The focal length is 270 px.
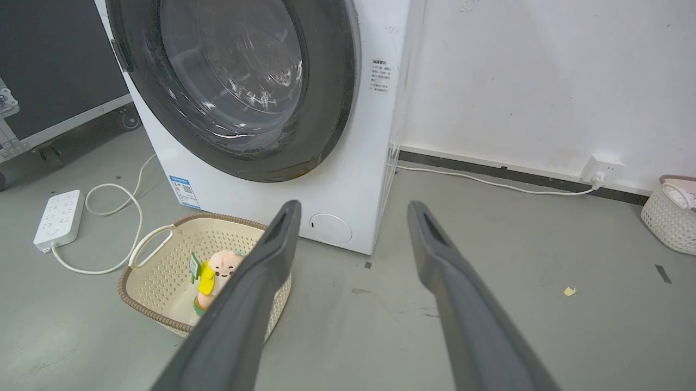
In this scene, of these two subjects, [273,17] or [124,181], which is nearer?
[273,17]

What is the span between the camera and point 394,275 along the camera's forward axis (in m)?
0.681

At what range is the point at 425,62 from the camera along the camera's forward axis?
86.3 cm

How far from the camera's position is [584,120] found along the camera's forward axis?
818mm

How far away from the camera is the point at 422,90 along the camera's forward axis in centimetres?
91.6

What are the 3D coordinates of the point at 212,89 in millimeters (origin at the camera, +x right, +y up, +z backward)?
(-286, 222, -571)

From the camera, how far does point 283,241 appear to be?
89 mm

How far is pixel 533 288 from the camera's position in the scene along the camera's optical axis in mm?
655

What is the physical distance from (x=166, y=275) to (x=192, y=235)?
0.325 ft

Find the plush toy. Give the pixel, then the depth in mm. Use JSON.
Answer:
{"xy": [217, 268], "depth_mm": 509}

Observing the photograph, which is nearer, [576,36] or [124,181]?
[576,36]

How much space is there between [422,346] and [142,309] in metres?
0.528

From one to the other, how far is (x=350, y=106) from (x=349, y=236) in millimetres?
347

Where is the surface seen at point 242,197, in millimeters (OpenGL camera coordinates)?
(-268, -14, -695)

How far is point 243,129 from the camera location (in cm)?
56.5

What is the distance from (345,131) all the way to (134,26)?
43.4 cm

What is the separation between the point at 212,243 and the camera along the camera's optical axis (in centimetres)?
64.7

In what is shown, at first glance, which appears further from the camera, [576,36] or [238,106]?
[576,36]
